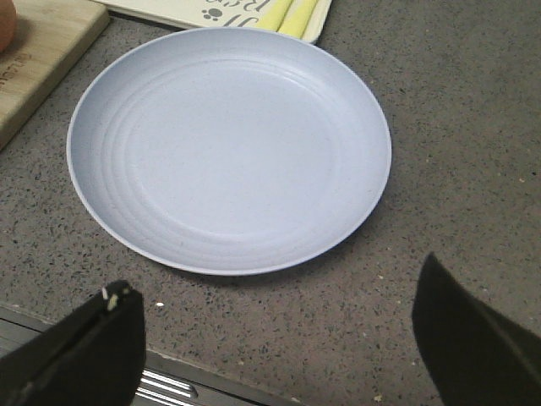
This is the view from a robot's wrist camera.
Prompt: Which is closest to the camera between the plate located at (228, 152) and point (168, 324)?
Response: Point (168, 324).

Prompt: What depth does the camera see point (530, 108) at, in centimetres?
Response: 37.3 cm.

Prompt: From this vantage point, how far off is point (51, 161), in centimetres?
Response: 30.9 cm.

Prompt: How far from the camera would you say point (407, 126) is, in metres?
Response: 0.351 m.

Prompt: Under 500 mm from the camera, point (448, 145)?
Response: Yes.

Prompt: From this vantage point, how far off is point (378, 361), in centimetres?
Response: 24.5 cm.

